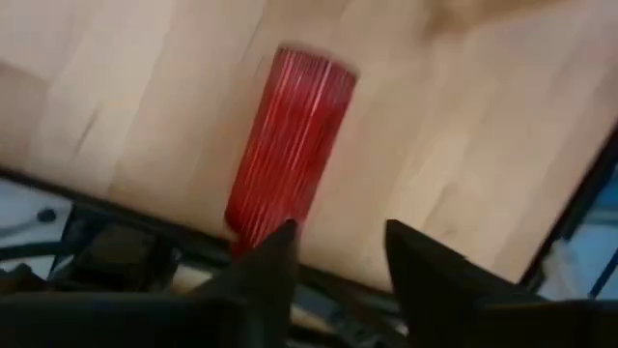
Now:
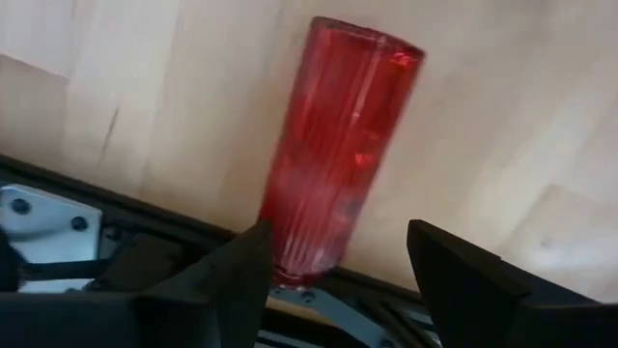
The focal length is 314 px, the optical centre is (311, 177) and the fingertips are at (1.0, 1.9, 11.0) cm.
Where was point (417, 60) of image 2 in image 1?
[353, 80]
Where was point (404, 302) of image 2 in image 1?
[355, 288]
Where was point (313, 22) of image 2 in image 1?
[280, 46]
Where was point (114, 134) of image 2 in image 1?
[90, 133]
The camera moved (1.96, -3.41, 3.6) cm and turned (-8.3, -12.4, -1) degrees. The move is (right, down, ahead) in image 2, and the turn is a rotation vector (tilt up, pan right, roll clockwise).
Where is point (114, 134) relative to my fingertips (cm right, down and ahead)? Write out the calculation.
Match in image 1: (90, 133)
Lens distortion: small
With the camera's turn undone = (90, 133) rotated by (8.3, 12.4, 1) degrees = (176, 90)
Parallax in x = 176 - 114 = 62 px
Pixels from centre = 176 - 311 = -135 px
Depth = (focal length * move right - pixels from centre * move ahead) / parallax = (314 * 1.96 - (-135) * 3.6) / 62 = (615.44 - (-486)) / 62 = 1101.44 / 62 = 17.8 cm
Right of the camera ≈ -11.4 cm
Down from the camera ≈ -2.4 cm
Offset = (right, down, depth) - fingertips = (-11.4, -2.4, 17.8) - (1.0, 1.9, 11.0) = (-12.4, -4.3, 6.8) cm
Between the fingers? no
